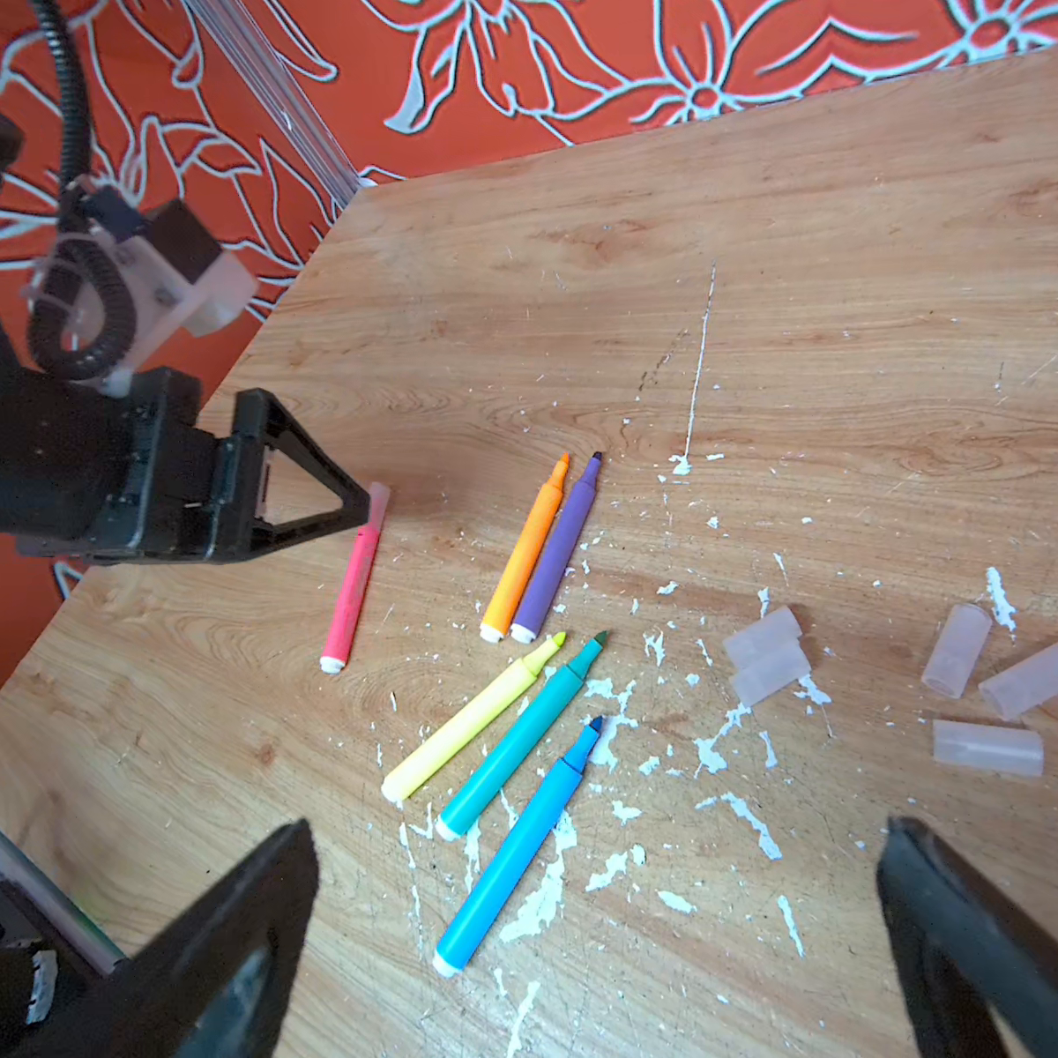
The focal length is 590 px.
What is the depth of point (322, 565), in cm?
44.5
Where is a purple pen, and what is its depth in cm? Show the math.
Position in the image: (551, 567)
Edge pixels: (519, 641), (600, 453)
Span in pixels = √((600 - 519)² + (641 - 453)²) = 205 px
Real span ≈ 12.4 cm
Distance from the camera = focal length · real span / span in pixels = 590 · 12.4 / 205 = 35.7 cm
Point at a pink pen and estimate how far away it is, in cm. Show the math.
Position in the image: (346, 619)
Edge pixels: (330, 674), (381, 484)
Span in pixels = √((381 - 330)² + (674 - 484)²) = 197 px
Real span ≈ 13.8 cm
Distance from the camera = focal length · real span / span in pixels = 590 · 13.8 / 197 = 41.3 cm
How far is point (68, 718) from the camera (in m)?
0.47
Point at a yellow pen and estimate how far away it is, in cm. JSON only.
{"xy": [510, 685], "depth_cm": 32.5}
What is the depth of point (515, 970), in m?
0.26
